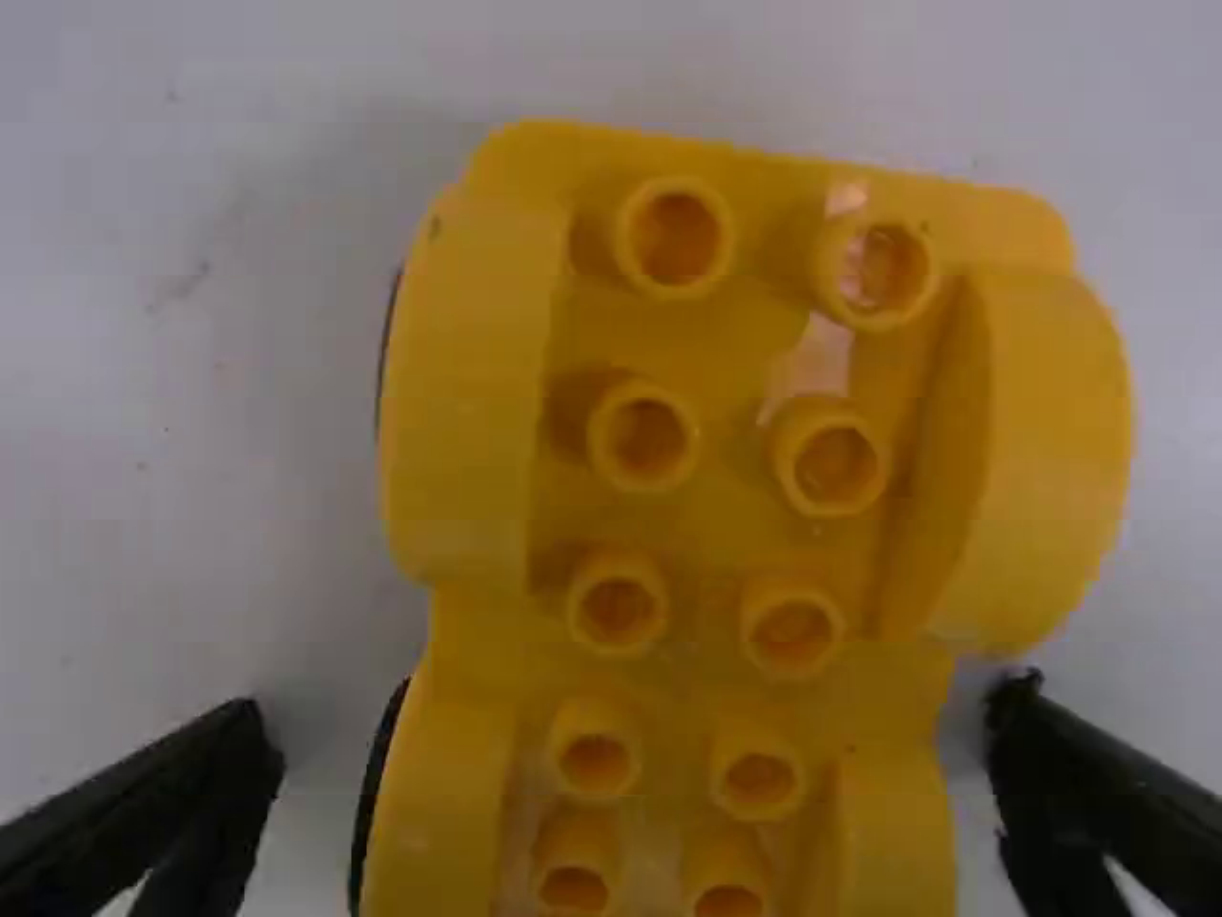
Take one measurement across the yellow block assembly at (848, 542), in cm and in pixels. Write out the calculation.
True span ~ 5.4 cm
Endpoints: (385, 515), (1100, 557)
Apparent span = sqrt((1100 - 385)**2 + (557 - 515)**2) = 716 px
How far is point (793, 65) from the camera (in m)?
0.075
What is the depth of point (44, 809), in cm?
6.6
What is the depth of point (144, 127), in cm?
7.7
